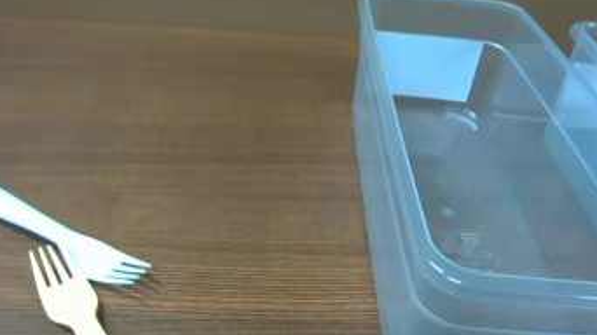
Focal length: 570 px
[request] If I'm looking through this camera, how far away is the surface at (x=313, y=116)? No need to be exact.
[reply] 0.48m
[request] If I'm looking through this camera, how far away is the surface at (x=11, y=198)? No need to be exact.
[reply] 0.35m
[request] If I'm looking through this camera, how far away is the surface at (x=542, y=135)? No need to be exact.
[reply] 0.42m
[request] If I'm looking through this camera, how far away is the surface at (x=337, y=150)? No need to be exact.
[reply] 0.44m
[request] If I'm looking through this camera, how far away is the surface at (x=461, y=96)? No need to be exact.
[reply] 0.49m
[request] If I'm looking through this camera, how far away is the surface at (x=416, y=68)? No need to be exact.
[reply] 0.48m
